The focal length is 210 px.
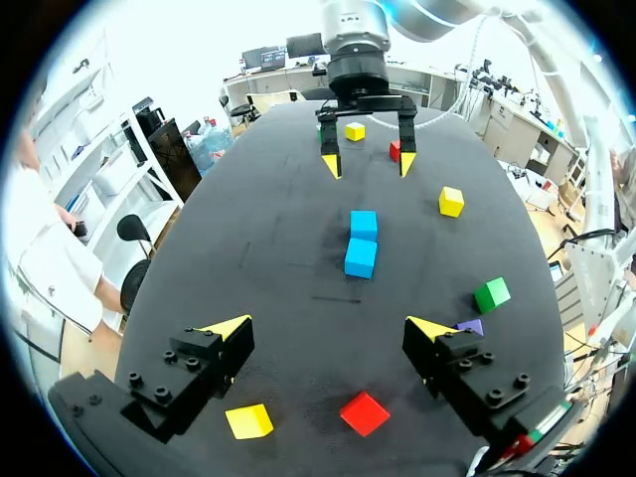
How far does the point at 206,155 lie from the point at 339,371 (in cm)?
206.4

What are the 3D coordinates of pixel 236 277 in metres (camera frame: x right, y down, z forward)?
(-0.113, 0.043, 0.240)

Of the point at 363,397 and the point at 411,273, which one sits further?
the point at 411,273

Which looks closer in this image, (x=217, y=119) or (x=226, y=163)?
(x=226, y=163)

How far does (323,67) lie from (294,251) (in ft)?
0.89

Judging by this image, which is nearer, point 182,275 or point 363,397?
point 363,397

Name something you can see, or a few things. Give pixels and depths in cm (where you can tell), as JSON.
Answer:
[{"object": "red cube", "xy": [366, 413], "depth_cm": 12.6}, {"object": "yellow cube", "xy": [249, 419]}]

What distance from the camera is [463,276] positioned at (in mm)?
219

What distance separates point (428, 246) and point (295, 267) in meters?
0.17

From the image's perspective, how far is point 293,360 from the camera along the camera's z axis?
183 mm

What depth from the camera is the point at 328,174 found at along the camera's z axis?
344 mm

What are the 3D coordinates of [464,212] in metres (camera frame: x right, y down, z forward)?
(0.218, -0.049, 0.279)

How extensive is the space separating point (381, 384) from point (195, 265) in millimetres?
275

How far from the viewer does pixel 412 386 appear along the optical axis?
157 millimetres

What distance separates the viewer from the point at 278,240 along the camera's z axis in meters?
0.27

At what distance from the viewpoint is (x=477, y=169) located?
347mm

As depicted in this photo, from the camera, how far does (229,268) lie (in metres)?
0.25

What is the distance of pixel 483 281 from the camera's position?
211 mm
